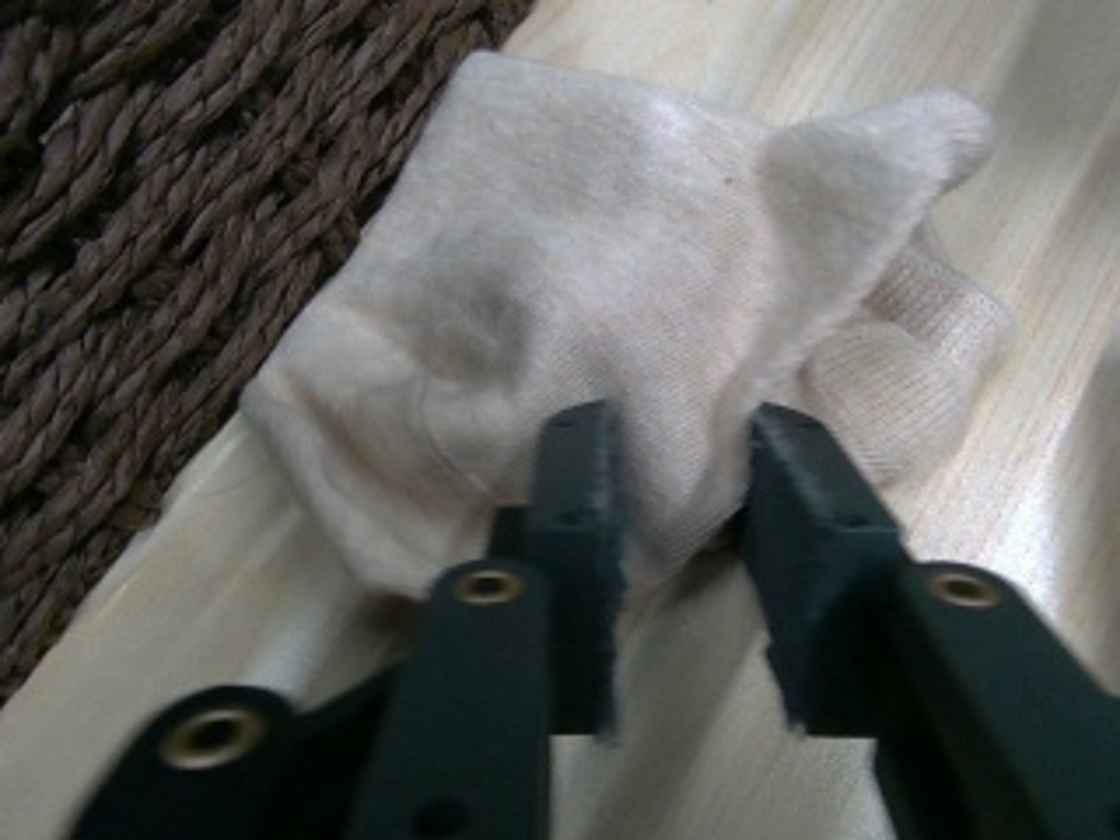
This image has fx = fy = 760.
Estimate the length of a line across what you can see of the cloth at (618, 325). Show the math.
True size ≈ 11.4 cm
Edge pixels: (295, 325), (1009, 325)
Size in pixels = 1009 − 295 = 714 px
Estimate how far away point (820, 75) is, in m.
0.144
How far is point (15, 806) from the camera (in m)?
0.104
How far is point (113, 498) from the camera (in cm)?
10.3
